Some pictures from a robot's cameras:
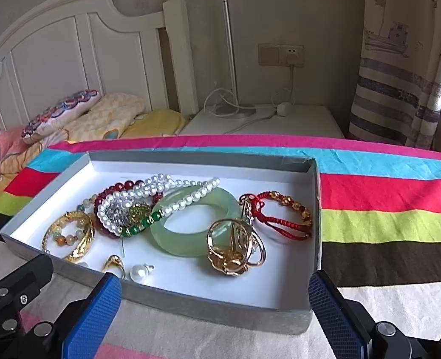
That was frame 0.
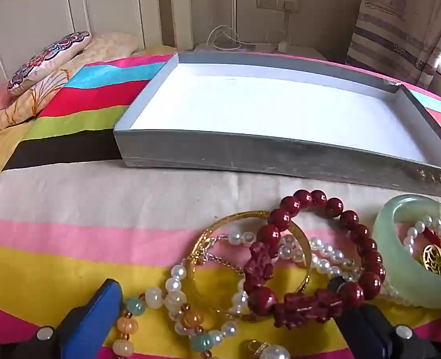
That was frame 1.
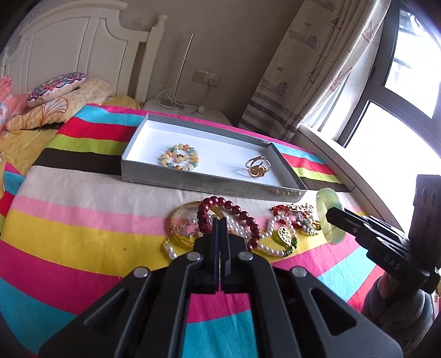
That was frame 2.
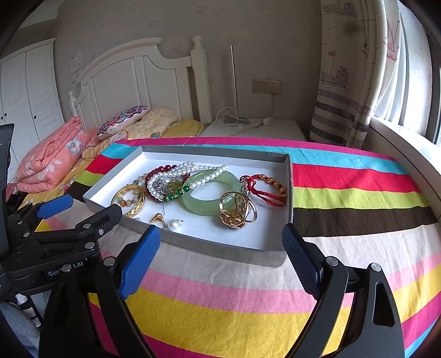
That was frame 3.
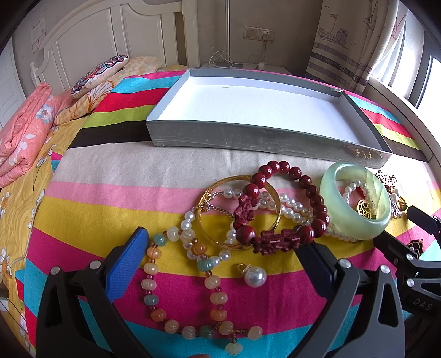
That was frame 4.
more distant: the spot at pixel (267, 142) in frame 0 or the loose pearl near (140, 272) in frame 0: spot at pixel (267, 142) in frame 0
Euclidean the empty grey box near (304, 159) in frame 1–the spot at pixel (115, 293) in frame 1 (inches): 5
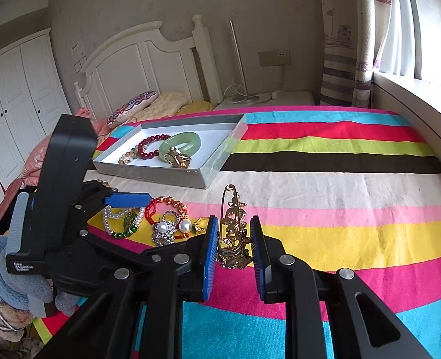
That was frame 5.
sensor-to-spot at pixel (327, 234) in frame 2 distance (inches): 7
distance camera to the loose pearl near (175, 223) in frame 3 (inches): 7
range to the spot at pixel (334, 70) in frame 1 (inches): 10
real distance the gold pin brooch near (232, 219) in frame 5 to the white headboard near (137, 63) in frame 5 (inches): 56
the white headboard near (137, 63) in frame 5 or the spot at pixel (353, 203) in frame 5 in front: spot at pixel (353, 203) in frame 5
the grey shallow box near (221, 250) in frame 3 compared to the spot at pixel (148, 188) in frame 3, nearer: grey shallow box near (221, 250) in frame 3
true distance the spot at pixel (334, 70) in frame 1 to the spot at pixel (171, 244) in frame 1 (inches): 10
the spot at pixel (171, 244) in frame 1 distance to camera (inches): 5
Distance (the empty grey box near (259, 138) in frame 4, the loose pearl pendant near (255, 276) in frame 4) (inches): 4
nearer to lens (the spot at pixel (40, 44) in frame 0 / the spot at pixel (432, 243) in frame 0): spot at pixel (432, 243) in frame 0
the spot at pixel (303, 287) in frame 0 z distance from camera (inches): 6
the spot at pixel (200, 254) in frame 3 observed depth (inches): 6
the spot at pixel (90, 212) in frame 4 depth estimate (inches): 5
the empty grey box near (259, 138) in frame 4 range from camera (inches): 6
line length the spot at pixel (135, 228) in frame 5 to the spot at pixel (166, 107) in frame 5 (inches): 39
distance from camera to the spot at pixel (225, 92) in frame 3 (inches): 37
